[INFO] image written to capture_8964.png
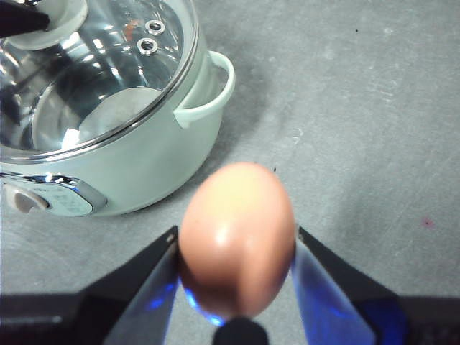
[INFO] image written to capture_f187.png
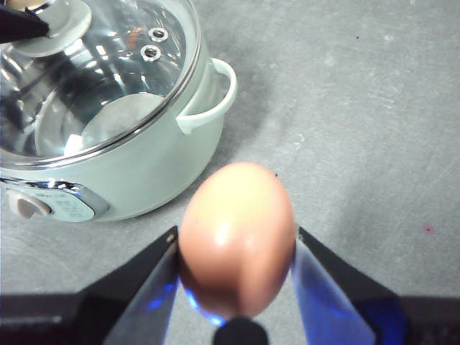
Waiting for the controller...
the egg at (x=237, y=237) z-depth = 99 millimeters.
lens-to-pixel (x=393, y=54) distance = 429 millimeters.
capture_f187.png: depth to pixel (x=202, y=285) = 101 millimeters.
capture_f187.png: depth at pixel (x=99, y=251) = 354 millimeters.
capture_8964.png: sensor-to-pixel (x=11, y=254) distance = 360 millimeters.
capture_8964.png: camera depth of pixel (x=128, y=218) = 364 millimeters.
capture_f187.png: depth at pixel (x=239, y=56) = 466 millimeters.
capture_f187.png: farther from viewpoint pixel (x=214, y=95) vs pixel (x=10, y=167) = Pixel (x=214, y=95).
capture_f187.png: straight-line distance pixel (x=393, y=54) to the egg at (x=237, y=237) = 427 millimeters.
